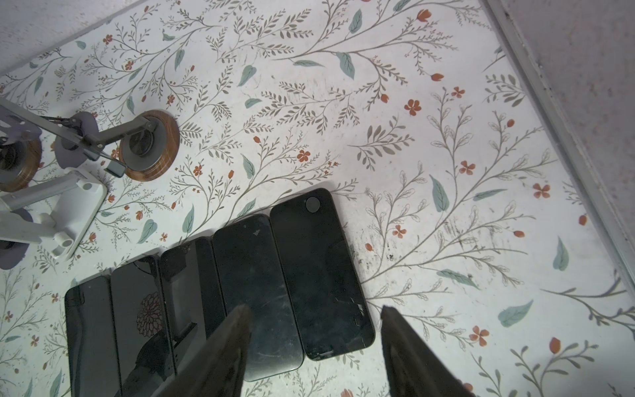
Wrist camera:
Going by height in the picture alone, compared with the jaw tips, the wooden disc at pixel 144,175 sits higher.
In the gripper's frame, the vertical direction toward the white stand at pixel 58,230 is down.
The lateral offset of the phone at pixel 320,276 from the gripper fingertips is 0.007 m to the right.
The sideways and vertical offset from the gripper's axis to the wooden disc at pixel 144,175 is 0.220 m to the left and 0.024 m down.
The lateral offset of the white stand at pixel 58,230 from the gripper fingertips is 0.347 m to the left.
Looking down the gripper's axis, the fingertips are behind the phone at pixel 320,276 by 0.099 m.
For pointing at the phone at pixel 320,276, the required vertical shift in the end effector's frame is down.
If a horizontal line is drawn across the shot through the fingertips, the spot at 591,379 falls below it.
